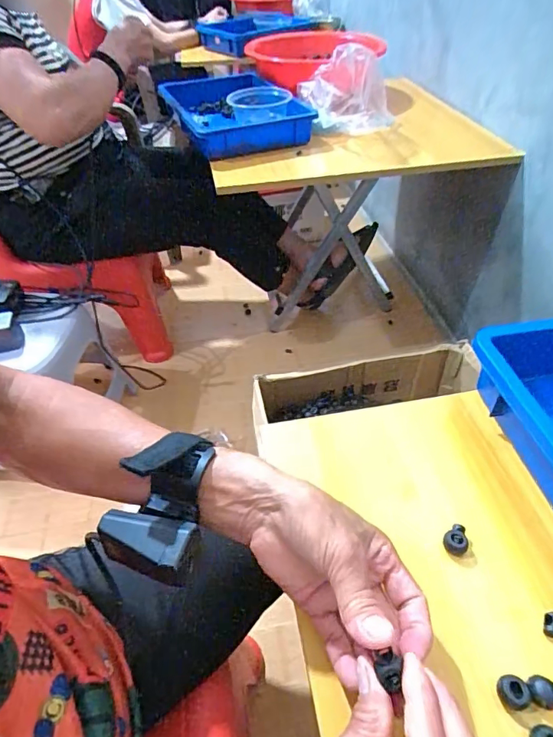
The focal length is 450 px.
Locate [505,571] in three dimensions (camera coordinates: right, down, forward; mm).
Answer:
(164, 145, 322)

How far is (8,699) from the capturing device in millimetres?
235

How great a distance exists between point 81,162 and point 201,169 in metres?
0.210

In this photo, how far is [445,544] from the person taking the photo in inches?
12.97

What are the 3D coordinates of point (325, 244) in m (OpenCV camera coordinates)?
(0.118, -0.297, 1.084)

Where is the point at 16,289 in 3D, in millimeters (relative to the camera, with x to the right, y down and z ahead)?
(-472, -144, 820)

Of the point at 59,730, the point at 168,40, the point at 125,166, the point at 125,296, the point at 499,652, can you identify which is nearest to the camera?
the point at 59,730

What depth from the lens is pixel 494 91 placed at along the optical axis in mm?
860

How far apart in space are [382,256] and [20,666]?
4.894ft

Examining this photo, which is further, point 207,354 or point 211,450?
point 207,354

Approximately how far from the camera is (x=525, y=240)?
31.99 inches

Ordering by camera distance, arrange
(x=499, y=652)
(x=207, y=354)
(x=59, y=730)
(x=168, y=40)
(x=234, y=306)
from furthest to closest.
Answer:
(x=168, y=40) > (x=234, y=306) > (x=207, y=354) > (x=499, y=652) > (x=59, y=730)

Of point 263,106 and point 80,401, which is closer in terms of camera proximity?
point 80,401

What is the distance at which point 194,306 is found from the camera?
1.282m

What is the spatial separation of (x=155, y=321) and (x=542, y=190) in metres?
0.894

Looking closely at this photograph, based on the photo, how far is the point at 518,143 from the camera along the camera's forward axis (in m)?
0.860

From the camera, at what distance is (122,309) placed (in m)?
1.152

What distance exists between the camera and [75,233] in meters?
0.906

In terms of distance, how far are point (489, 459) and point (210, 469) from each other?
0.775 ft

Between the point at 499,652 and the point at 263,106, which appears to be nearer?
the point at 499,652

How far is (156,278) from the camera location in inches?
50.85

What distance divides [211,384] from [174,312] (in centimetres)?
27.7

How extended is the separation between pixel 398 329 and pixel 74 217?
31.81 inches
